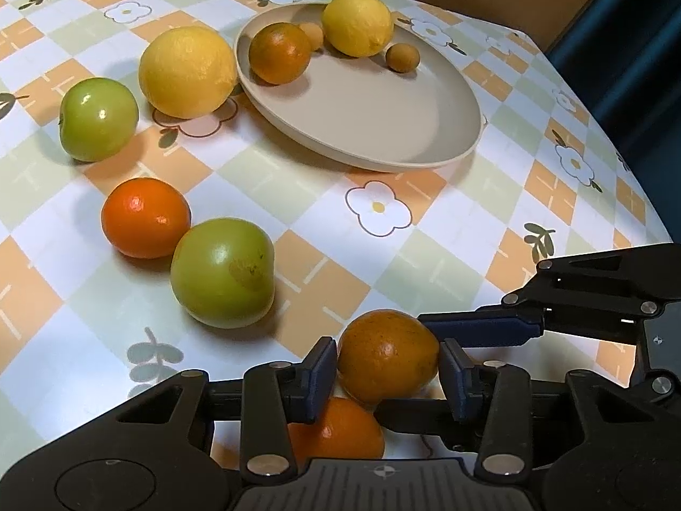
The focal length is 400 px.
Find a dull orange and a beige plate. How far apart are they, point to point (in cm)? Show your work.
Dull orange: pixel (387, 355), depth: about 15.2 cm
Beige plate: pixel (374, 116), depth: about 28.1 cm
Gap in the image plane: about 14.0 cm
Depth gap = 28.1 - 15.2 = 12.9 cm
Total distance = sqrt(gap in the image plane^2 + depth gap^2) = sqrt(14.0^2 + 12.9^2) = 19.0 cm
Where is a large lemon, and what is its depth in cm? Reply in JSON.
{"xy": [188, 70], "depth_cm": 17.9}
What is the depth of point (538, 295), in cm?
16.6
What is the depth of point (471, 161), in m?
0.307
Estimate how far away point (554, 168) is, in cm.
36.0
